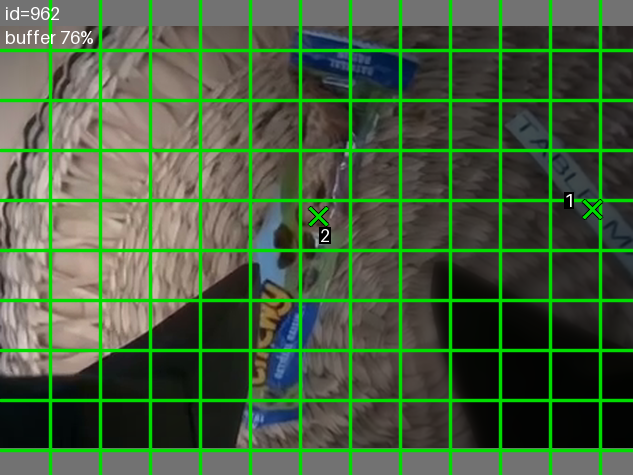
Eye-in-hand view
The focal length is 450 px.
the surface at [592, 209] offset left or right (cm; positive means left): -8.4
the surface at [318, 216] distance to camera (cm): 14.3
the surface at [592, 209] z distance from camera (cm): 14.5
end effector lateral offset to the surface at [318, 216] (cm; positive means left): 0.7
